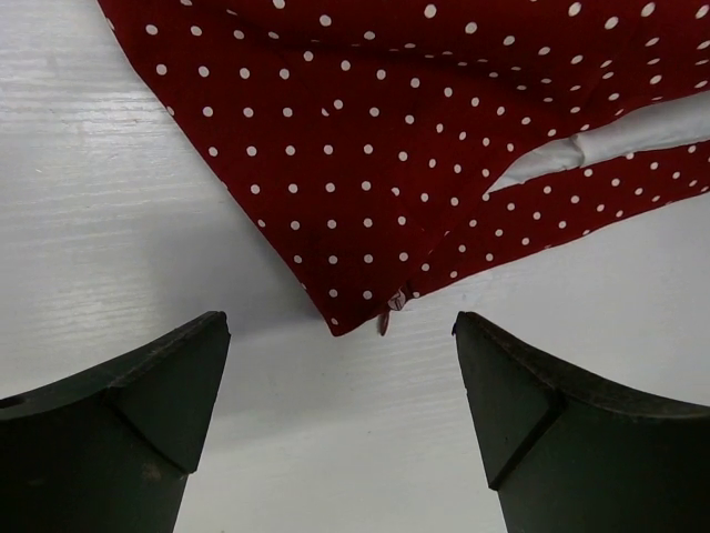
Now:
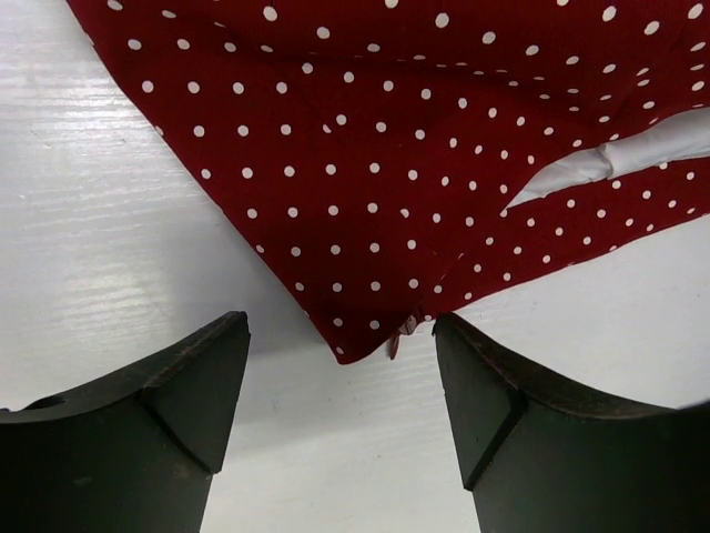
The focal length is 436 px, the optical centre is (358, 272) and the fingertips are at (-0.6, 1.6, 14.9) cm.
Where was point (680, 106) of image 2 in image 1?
[642, 98]
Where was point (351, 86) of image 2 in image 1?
[347, 73]
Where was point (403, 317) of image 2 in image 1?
[393, 289]
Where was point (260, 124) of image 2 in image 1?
[263, 107]
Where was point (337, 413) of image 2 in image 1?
[331, 390]
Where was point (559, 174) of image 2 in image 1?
[536, 162]
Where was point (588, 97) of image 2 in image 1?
[560, 87]
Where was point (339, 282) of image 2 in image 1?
[335, 255]
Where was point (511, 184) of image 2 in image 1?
[493, 169]
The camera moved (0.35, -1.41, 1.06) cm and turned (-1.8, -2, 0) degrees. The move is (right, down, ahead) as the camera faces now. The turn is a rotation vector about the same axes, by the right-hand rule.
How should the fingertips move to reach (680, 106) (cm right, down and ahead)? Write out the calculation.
In image 1: (642, 98)
Lens distortion: small
Corrected for the turn = (642, 98) rotated by (1.8, 2, 0) degrees = (668, 77)
Shift in y = 77 - 106 = -29 px
Pixels from centre = 77 - 272 = -195 px
Depth = (focal length * move down - pixels from centre * move ahead) / shift = (436 * (-1.41) - (-195) * 1.06) / (-29) = (-614.76 - (-206.7)) / (-29) = -408.06 / (-29) = 14.1 cm
Right of the camera: about 10.6 cm
Down from the camera: about -5.5 cm
From the fingertips = (right, down, depth) - fingertips = (10.6, -5.5, 14.1) - (-0.6, 1.6, 14.9) = (11.2, -7.1, -0.8) cm
Between the fingers? no
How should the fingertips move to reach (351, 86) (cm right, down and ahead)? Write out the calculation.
In image 1: (347, 73)
Lens distortion: small
Corrected for the turn = (347, 73) rotated by (1.8, 2, 0) degrees = (362, 56)
Shift in y = 56 - 86 = -30 px
Pixels from centre = 56 - 272 = -216 px
Depth = (focal length * move down - pixels from centre * move ahead) / shift = (436 * (-1.41) - (-216) * 1.06) / (-30) = (-614.76 - (-228.96)) / (-30) = -385.8 / (-30) = 12.9 cm
Right of the camera = (x - centre x) * depth / focal length = (351 - 358) * 12.9 / 436 = -0.2 cm
Down from the camera = (y - centre y) * depth / focal length = (86 - 272) * 12.9 / 436 = -5.5 cm
From the fingertips = (right, down, depth) - fingertips = (-0.2, -5.5, 12.9) - (-0.6, 1.6, 14.9) = (0.4, -7.1, -2.0) cm
Between the fingers? no
